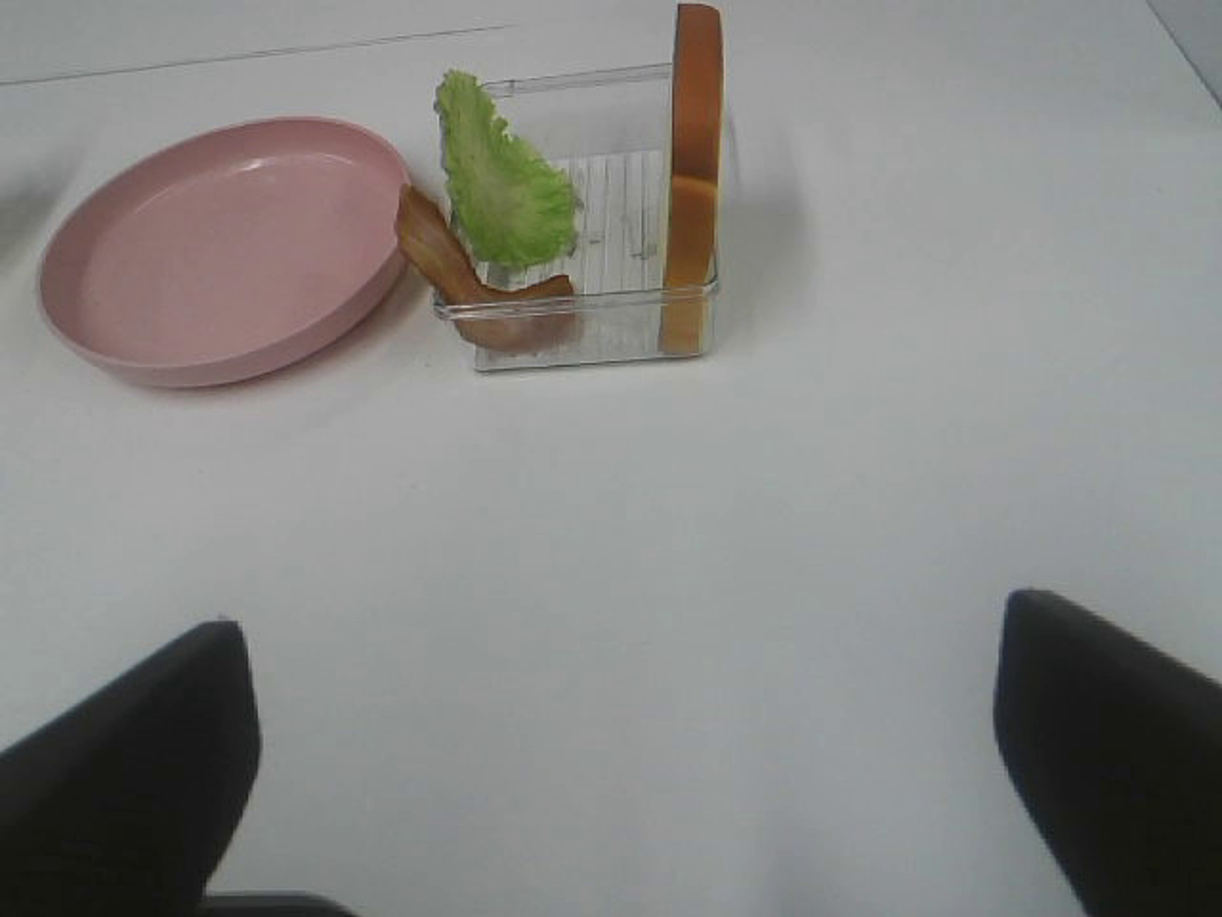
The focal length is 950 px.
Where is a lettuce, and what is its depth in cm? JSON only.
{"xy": [501, 182], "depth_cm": 53.4}
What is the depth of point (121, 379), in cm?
49.8
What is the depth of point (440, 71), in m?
0.649
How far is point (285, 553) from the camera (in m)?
0.415
